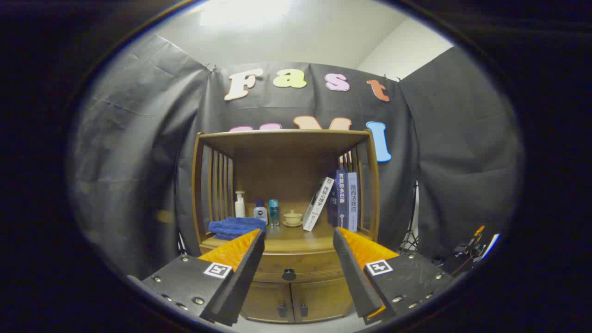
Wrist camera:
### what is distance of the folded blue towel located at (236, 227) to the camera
16.9 inches

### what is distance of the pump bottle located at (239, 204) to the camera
24.9 inches

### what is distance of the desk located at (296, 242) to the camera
17.3 inches

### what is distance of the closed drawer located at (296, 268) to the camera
13.9 inches

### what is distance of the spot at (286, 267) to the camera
13.8 inches

